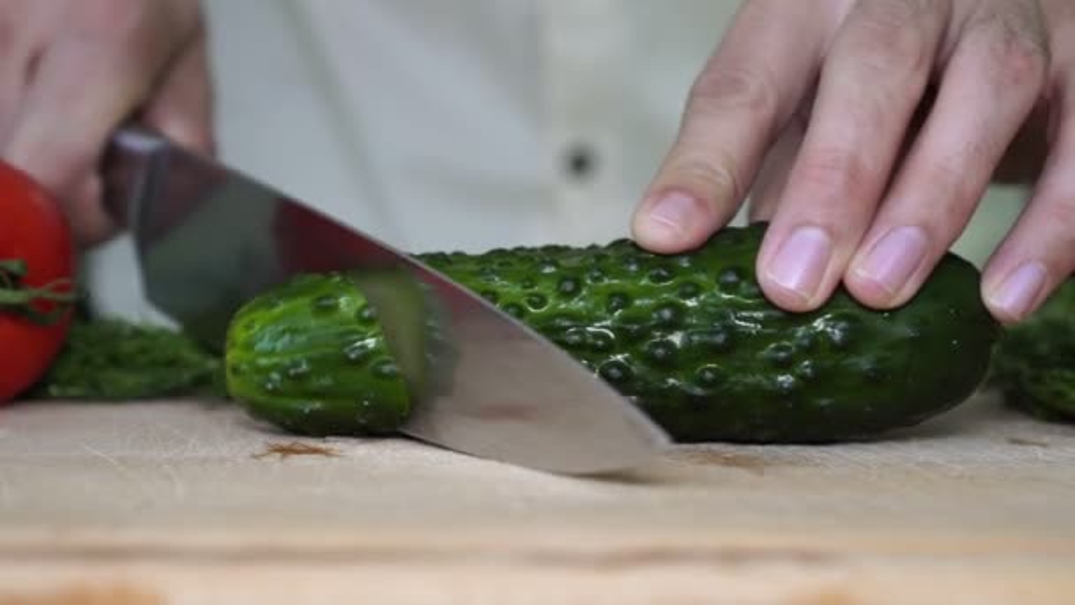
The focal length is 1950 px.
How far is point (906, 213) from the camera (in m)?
0.340
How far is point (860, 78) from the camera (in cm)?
34.8
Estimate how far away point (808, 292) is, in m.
0.334
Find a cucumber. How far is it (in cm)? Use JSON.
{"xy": [693, 340], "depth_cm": 33.9}
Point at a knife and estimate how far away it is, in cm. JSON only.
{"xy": [289, 237], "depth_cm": 37.5}
